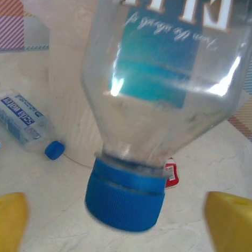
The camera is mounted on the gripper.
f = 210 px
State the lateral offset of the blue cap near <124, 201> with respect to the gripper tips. right: 0.3 centimetres
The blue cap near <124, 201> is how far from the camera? 7.5 centimetres
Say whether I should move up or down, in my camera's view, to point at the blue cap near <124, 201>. up
